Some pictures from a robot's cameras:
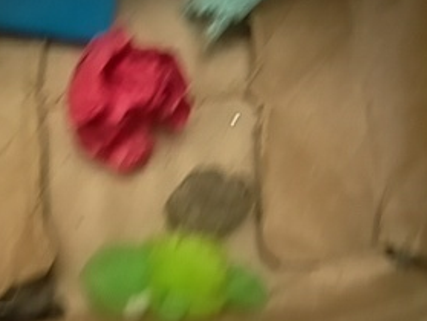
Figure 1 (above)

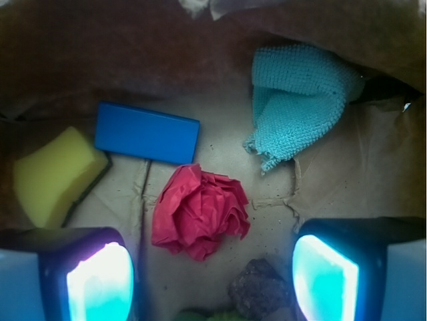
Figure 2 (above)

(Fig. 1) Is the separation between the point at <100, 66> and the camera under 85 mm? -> Nope
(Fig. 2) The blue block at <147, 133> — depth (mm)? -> 132
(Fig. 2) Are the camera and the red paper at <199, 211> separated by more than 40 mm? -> Yep
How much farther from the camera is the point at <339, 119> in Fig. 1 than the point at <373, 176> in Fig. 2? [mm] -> 118
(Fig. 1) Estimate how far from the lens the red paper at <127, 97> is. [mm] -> 199
